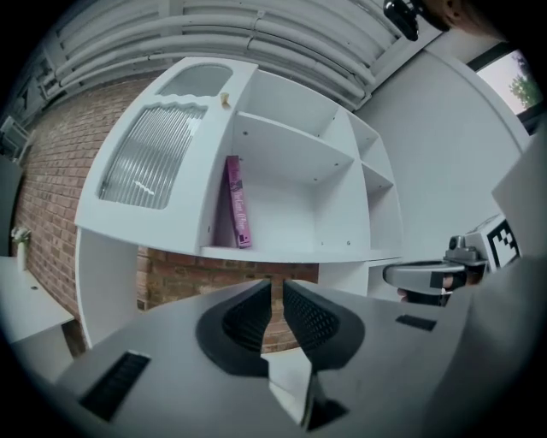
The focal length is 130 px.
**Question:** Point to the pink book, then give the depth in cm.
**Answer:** (238, 201), 30.0 centimetres

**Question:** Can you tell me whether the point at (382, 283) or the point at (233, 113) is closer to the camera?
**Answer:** The point at (233, 113).

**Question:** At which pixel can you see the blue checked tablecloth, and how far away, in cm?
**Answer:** Not in frame.

